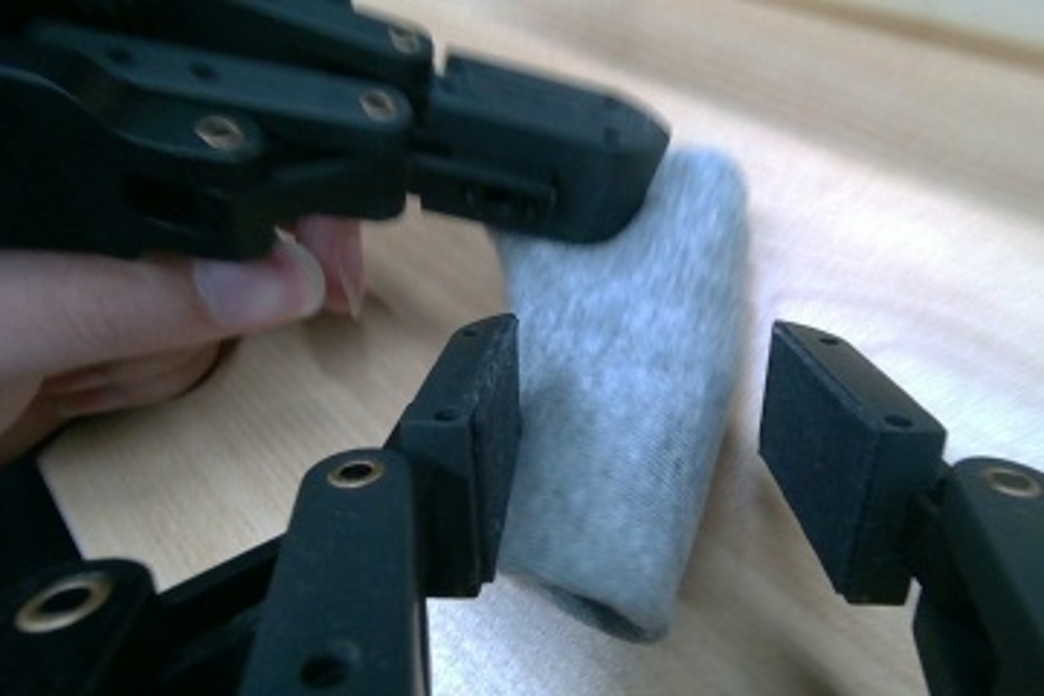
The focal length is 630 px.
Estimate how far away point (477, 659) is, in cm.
11.1
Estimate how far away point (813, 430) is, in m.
0.080
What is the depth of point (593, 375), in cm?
9.1
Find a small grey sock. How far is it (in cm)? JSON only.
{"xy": [627, 305], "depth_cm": 10.8}
